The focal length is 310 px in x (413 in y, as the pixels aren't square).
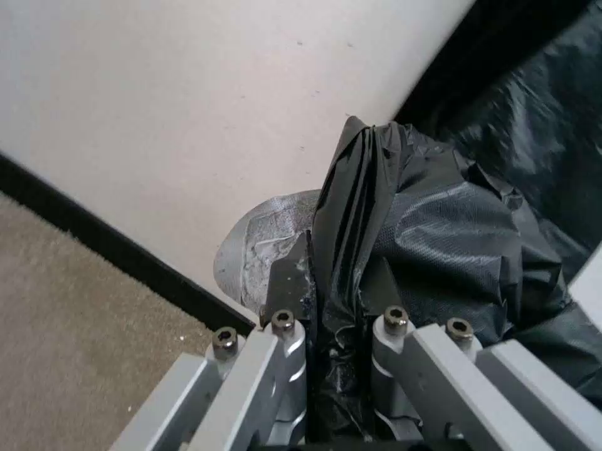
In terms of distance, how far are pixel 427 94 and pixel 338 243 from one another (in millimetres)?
380

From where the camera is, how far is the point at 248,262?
0.17 meters

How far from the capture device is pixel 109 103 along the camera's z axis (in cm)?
47.0

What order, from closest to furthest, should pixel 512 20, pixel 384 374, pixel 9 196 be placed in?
1. pixel 384 374
2. pixel 512 20
3. pixel 9 196

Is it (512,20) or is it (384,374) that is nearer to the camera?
(384,374)

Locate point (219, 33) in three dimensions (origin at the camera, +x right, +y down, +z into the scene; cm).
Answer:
(-11.9, -21.4, 43.8)

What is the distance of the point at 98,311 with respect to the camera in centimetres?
50.0

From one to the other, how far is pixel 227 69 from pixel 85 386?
1.298 feet

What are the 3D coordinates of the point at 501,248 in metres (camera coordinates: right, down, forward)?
(0.098, 0.006, 0.148)

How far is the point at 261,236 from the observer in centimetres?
17.5

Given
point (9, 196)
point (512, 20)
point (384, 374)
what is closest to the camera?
point (384, 374)

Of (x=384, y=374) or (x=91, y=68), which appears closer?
(x=384, y=374)

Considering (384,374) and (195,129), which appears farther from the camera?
(195,129)

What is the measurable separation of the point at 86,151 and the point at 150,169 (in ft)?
0.34

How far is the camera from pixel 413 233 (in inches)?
5.47

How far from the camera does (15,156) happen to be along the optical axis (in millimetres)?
497

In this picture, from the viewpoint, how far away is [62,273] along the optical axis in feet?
1.64

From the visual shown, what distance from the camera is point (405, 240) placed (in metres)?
0.14

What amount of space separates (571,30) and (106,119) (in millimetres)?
668

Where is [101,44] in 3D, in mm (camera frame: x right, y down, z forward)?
(-294, -205, 442)

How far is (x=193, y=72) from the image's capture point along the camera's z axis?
1.497ft

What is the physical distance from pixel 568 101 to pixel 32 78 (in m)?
0.78

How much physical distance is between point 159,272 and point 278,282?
0.52m
